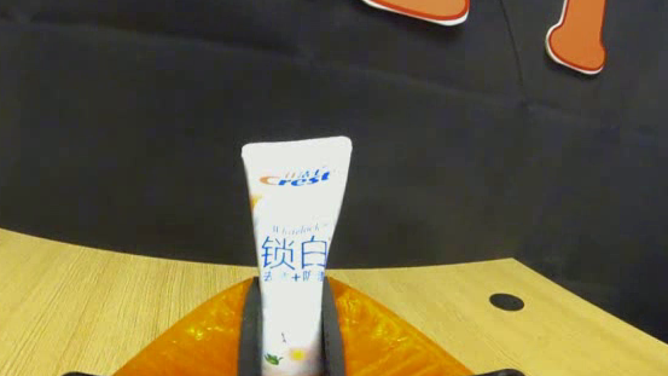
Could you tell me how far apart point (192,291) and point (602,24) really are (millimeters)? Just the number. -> 759
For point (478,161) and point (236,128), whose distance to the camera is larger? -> point (478,161)
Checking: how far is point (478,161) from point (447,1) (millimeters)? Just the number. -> 255
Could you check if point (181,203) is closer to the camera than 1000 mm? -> yes
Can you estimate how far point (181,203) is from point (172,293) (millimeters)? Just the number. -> 124
